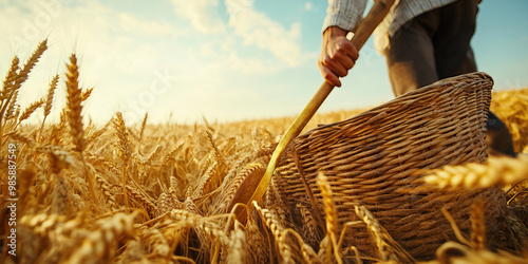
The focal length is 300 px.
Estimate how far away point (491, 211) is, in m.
0.605
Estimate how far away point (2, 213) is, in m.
0.471
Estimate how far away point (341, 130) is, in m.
0.572
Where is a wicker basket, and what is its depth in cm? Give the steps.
Pixel: (397, 164)
Edge pixels: (289, 204), (484, 132)
Apparent span = sqrt((484 - 289)^2 + (204 - 132)^2) = 208 px
Actual span ≈ 40.0 cm
Distance = focal length * actual span / apparent span = 300 * 40.0 / 208 = 57.7 cm
